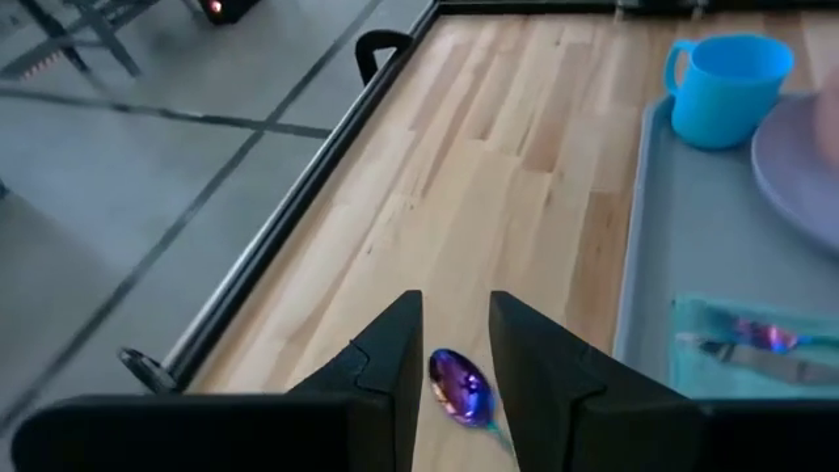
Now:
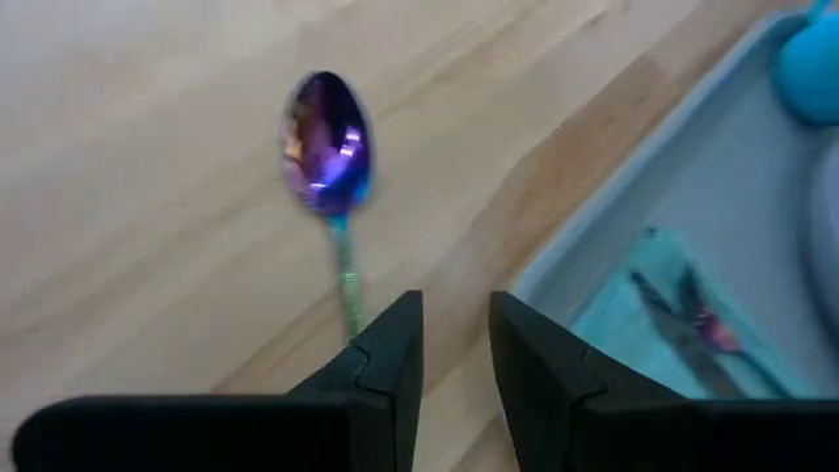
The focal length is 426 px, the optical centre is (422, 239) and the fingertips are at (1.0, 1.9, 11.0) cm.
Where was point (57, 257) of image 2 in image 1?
out of view
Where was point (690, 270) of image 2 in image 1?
[717, 310]
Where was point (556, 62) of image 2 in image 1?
[544, 238]
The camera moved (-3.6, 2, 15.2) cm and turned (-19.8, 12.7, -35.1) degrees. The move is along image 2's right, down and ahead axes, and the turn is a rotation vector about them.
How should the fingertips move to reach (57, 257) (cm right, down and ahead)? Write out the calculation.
In image 1: out of view, so can't triangulate
Estimated depth ≈ 17.0 cm
Right of the camera ≈ -14.8 cm
Down from the camera ≈ 0.7 cm
Offset = (right, down, depth) − fingertips = (-14.8, 0.7, 17.0) − (1.0, 1.9, 11.0) = (-15.8, -1.2, 6.0) cm
Would closing now pinch that exact spot? no
